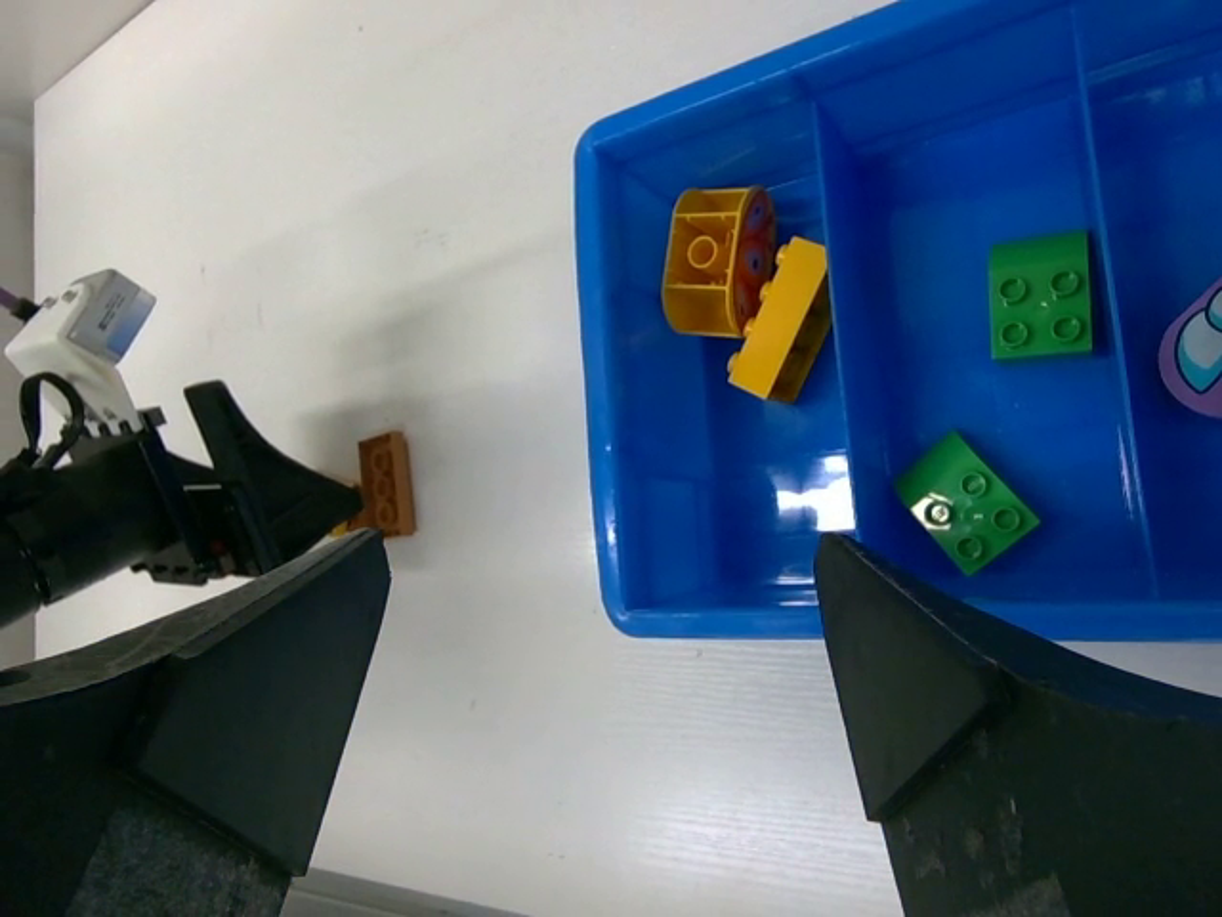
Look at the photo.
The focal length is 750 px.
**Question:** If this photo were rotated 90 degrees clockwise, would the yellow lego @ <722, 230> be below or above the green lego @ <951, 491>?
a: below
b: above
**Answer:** b: above

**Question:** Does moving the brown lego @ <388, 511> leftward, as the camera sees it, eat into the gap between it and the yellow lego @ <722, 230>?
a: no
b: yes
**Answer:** a: no

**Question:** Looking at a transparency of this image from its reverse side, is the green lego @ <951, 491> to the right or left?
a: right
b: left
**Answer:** b: left

